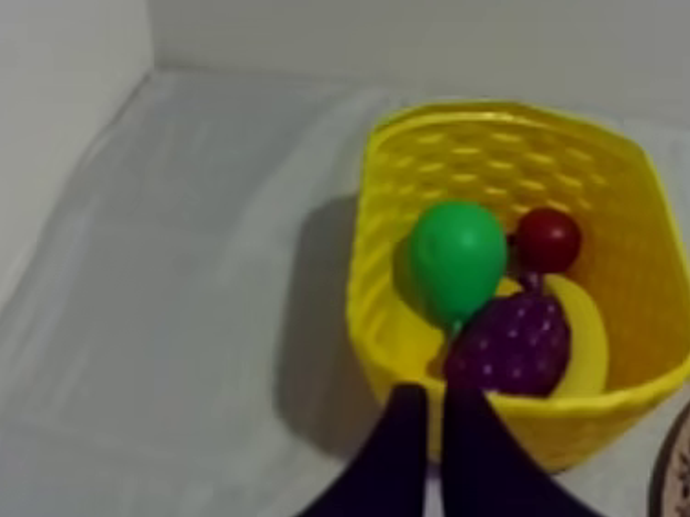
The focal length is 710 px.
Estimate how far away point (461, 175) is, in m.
0.518
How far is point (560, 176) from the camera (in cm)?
50.8
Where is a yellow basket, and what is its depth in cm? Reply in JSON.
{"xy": [511, 156], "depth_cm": 50.8}
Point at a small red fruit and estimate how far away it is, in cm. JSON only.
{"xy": [544, 241], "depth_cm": 50.2}
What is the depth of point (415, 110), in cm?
47.4
